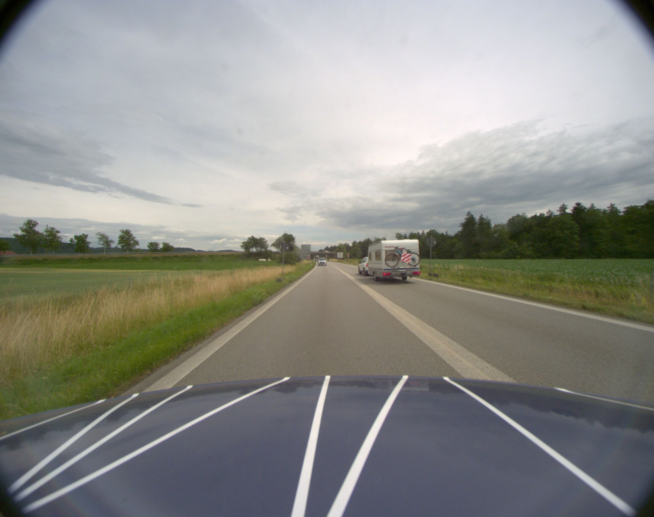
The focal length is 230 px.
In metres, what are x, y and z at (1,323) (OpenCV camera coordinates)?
(-8.89, 1.71, 6.25)

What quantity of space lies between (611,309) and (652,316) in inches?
30.6

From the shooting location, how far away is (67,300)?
10821 millimetres

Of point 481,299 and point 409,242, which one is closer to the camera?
point 481,299

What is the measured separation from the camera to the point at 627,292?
10.9 meters

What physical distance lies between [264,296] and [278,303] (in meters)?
0.71

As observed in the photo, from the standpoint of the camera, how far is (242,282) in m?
17.3

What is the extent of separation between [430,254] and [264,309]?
7806mm

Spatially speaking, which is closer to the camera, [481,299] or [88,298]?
[481,299]

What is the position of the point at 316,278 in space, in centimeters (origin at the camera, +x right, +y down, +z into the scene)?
(-100, 147, 1967)

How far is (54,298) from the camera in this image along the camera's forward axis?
10706mm

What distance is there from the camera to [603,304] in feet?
28.4

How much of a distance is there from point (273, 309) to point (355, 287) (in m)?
6.24

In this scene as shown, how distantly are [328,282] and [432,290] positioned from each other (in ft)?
23.2

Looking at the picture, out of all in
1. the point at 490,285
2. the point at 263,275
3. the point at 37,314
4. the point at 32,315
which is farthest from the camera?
the point at 263,275

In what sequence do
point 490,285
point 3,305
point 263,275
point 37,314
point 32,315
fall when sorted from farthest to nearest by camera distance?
1. point 263,275
2. point 490,285
3. point 3,305
4. point 32,315
5. point 37,314

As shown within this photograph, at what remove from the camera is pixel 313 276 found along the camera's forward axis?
21.5 m

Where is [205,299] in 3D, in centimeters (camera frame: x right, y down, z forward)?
(-511, 157, 951)

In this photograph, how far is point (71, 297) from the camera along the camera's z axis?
1011 cm

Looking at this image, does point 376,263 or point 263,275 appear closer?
point 376,263

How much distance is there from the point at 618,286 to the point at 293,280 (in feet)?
66.1

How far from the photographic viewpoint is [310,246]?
242ft

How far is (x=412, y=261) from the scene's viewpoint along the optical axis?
1018cm
